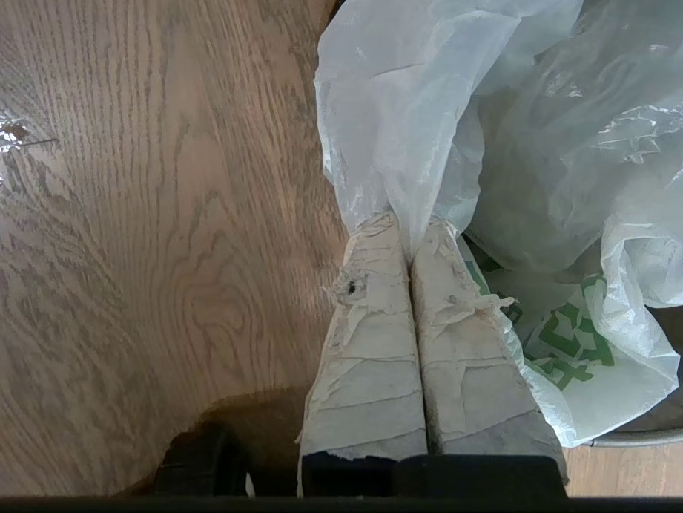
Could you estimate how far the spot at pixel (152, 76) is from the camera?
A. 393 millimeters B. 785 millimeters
A.
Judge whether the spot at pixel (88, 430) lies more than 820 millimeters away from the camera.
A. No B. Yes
A.
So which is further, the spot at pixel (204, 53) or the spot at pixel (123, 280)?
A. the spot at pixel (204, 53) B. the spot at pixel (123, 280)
B.
